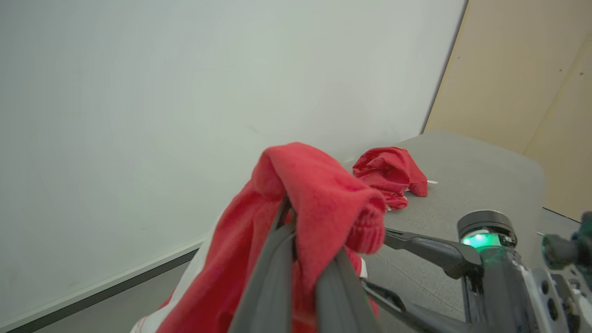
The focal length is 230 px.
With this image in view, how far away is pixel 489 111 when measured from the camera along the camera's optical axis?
128.8cm

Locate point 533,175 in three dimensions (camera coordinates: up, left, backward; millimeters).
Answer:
(0, -822, -748)

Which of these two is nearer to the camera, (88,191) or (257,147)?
(88,191)

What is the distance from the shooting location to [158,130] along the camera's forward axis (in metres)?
0.555

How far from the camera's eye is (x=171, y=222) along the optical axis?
68.3 centimetres

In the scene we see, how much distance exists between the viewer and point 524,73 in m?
1.125

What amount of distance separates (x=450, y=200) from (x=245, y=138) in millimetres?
608

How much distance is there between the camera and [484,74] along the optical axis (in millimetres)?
1257

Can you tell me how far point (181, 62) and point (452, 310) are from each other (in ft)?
2.467

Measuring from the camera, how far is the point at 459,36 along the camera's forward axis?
4.253 ft

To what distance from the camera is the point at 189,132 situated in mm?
606

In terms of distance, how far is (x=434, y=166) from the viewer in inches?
28.71

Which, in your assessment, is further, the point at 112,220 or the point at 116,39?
the point at 112,220

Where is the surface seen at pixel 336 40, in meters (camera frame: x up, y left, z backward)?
(0.480, -0.141, -0.789)

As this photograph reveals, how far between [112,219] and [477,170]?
110.3 centimetres

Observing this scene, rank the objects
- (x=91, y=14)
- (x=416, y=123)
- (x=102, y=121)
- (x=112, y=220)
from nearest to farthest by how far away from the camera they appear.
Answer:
(x=91, y=14)
(x=102, y=121)
(x=112, y=220)
(x=416, y=123)

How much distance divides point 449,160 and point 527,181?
243 mm

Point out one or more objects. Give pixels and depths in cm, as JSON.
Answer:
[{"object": "beige panel", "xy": [532, 93], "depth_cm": 112.3}]
